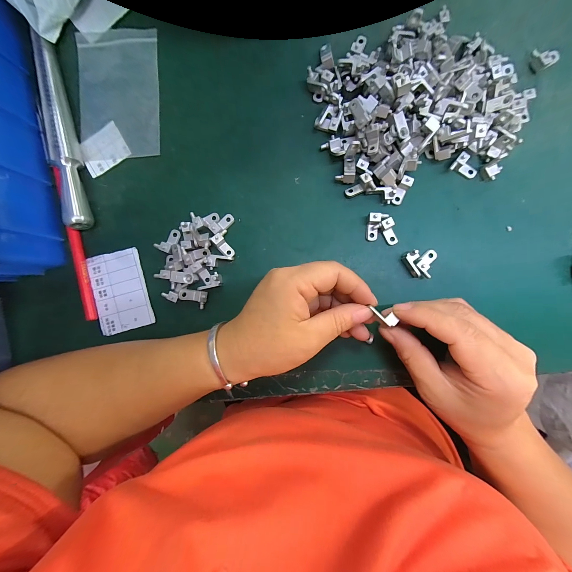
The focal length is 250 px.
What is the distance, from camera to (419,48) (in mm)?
208

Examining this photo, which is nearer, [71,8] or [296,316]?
[296,316]

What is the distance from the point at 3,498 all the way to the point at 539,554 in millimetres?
271

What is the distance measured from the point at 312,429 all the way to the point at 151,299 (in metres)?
0.184

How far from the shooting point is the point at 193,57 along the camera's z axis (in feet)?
0.774

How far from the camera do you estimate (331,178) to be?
0.750 feet

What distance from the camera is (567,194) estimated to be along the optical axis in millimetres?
216

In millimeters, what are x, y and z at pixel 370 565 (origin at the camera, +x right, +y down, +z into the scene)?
(41, 135, 119)

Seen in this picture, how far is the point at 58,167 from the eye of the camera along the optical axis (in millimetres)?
224

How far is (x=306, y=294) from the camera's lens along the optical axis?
16.4cm

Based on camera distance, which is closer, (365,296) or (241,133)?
(365,296)

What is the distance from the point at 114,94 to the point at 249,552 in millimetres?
360

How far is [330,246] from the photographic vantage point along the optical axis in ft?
0.757

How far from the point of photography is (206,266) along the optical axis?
0.230 meters

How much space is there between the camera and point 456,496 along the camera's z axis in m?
0.158

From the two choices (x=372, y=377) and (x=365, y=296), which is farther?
(x=372, y=377)

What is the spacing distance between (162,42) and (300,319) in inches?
11.54

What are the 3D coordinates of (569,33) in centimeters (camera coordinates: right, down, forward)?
(24.9, -22.2, 21.7)

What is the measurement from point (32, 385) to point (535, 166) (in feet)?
1.432

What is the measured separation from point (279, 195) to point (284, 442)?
0.664 ft

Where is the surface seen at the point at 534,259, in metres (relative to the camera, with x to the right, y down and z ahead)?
(0.220, -0.024, 0.218)
